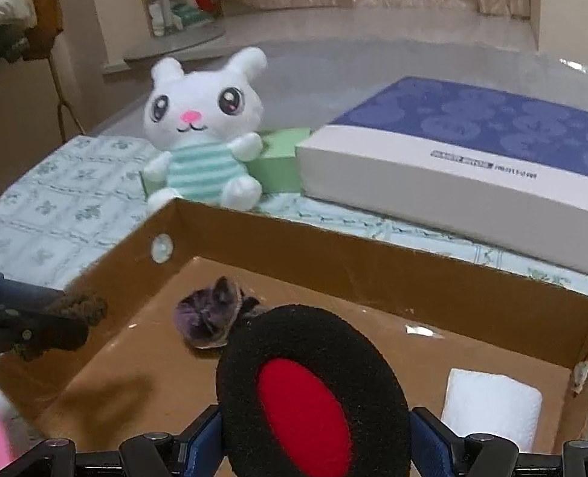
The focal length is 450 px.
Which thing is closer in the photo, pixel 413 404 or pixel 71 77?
pixel 413 404

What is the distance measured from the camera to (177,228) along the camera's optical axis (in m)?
0.386

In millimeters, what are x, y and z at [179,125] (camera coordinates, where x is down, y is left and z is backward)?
(-112, 111, -422)

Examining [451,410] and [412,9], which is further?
[412,9]

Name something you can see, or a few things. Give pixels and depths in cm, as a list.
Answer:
- white folded cloth [491, 403]: 21.6 cm

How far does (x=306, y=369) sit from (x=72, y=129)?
169.3 cm

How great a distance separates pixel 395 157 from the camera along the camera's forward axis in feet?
1.278

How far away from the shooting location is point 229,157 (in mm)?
433

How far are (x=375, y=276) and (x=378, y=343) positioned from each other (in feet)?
0.150

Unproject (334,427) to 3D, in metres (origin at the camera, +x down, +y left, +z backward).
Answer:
(0.055, -0.012, -0.124)

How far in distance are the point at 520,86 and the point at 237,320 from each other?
66.9 centimetres

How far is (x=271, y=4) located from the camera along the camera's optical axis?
6.322 ft

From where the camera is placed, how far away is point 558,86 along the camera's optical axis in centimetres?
70.1

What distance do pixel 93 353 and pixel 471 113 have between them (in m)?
0.445

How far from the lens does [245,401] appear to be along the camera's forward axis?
129 mm

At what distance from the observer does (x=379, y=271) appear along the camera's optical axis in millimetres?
299

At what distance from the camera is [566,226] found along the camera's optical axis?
31.1 cm

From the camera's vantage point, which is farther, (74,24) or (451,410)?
(74,24)
